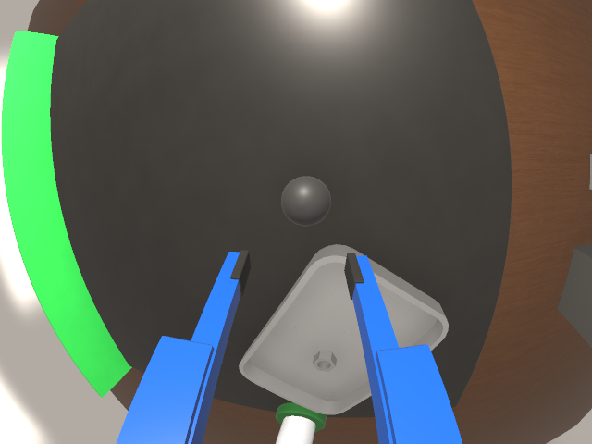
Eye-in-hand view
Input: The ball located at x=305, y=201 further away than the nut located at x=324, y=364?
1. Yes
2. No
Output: 2.
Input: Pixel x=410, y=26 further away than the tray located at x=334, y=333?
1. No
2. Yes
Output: 1.
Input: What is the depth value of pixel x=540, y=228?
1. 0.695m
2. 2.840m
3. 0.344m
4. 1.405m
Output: 1.
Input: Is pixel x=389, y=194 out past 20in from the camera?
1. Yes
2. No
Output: 2.
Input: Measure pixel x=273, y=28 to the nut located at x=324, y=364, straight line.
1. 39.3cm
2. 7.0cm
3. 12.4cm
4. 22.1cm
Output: 1.
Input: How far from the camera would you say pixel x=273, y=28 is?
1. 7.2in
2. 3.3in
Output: 1.
